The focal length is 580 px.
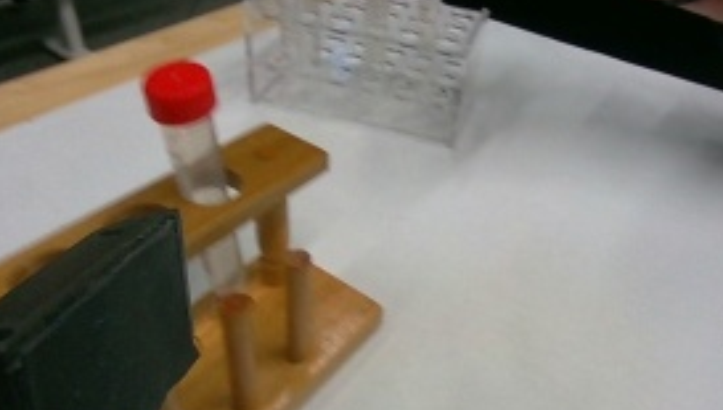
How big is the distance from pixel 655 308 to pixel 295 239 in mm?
196

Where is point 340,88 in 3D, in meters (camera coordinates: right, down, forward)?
(-0.014, -0.081, 0.405)

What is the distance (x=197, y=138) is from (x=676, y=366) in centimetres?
23.6

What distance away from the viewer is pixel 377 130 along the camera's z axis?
1.353ft

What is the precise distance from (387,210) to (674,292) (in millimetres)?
166

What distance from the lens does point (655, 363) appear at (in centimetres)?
26.1

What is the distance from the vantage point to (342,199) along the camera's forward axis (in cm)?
35.0

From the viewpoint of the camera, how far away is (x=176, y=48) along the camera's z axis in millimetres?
542

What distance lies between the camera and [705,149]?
1.360 feet

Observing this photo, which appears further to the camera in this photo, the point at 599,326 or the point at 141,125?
the point at 141,125

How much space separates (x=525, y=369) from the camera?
0.258m

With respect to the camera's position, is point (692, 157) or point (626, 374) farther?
point (692, 157)

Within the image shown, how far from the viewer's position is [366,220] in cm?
33.5

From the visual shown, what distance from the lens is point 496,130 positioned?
1.383 feet

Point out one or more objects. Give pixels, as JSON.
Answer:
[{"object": "wooden rack", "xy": [247, 292]}]

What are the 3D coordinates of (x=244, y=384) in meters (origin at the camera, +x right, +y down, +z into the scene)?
(-0.041, 0.065, 0.210)

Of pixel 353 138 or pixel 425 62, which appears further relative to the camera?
pixel 353 138

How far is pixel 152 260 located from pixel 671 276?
0.306 metres
